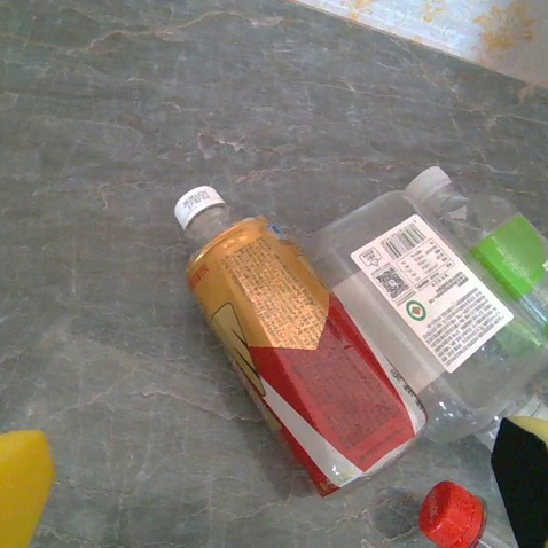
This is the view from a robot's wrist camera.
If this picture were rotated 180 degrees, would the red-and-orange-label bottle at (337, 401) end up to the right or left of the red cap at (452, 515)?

Right.

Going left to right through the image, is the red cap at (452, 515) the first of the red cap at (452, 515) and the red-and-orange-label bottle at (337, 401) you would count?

No.

